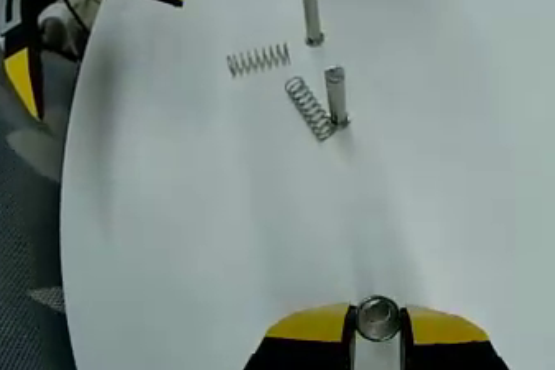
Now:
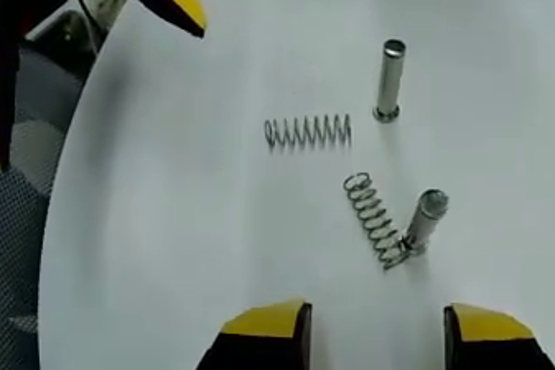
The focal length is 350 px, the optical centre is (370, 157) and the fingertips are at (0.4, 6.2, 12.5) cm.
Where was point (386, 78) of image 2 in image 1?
[307, 12]
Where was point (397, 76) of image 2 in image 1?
[315, 9]
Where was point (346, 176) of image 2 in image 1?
[286, 81]
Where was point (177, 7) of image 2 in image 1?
out of view
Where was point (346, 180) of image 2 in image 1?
[286, 83]
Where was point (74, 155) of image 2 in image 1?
[81, 120]
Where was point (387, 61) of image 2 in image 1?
out of view
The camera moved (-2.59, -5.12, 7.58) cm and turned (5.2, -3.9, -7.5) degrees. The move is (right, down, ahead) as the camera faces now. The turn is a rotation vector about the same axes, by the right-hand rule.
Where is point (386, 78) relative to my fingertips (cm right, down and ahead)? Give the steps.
In image 1: (307, 12)
Lens distortion: too large to triangulate
Estimated depth ≈ 18.9 cm
Right of the camera = (x − centre x) × depth ÷ focal length = (386 − 370) × 18.9 ÷ 350 = 0.9 cm
Down from the camera = (y − centre y) × depth ÷ focal length = (78 − 157) × 18.9 ÷ 350 = -4.3 cm
From the fingertips = (right, down, depth) − fingertips = (0.9, -4.3, 18.9) − (0.4, 6.2, 12.5) = (0.5, -10.5, 6.4) cm
If I closed now, would that point be between the fingertips? no
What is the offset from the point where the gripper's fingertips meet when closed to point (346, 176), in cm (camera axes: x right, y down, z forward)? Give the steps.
In image 1: (286, 81)
Lens distortion: small
Without the rotation = (286, 81) rotated by (-5.2, 3.9, 7.5) degrees = (320, 106)
Shift in y = 106 − 176 = -70 px
Pixels from centre = 106 − 157 = -51 px
Depth = (focal length × move down − pixels from centre × move ahead) ÷ shift = (350 × (-5.12) − (-51) × 7.58) ÷ (-70) = (-1792 − (-386.58)) ÷ (-70) = -1405.42 ÷ (-70) = 20.1 cm
Right of the camera = (x − centre x) × depth ÷ focal length = (346 − 370) × 20.1 ÷ 350 = -1.4 cm
Down from the camera = (y − centre y) × depth ÷ focal length = (176 − 157) × 20.1 ÷ 350 = 1.1 cm
From the fingertips = (right, down, depth) − fingertips = (-1.4, 1.1, 20.1) − (0.4, 6.2, 12.5) = (-1.8, -5.1, 7.6) cm
If I closed now, would that point be between the fingertips? no
